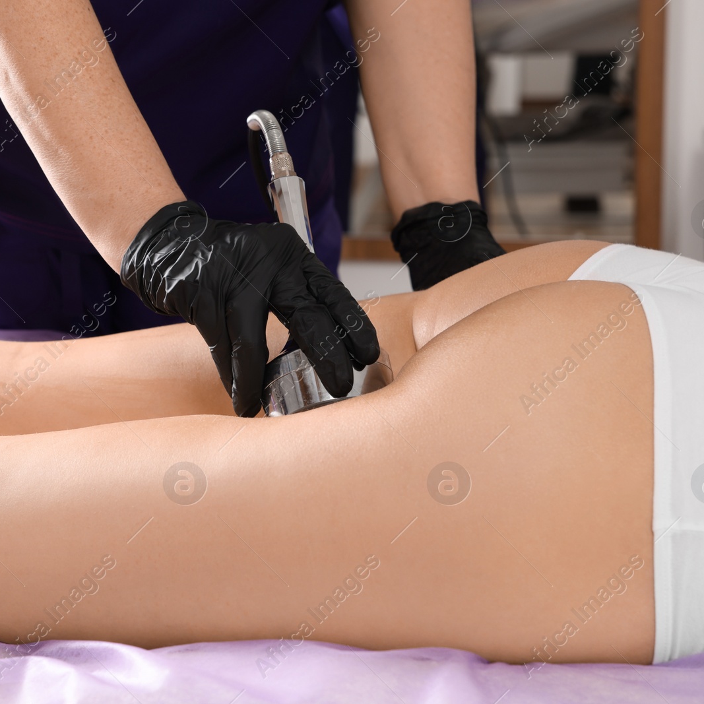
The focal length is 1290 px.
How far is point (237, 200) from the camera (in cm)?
113.7
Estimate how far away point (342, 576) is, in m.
0.69
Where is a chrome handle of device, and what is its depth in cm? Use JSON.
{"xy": [284, 177], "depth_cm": 82.3}
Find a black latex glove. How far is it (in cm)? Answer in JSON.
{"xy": [245, 295], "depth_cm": 78.6}
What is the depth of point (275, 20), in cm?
104.9
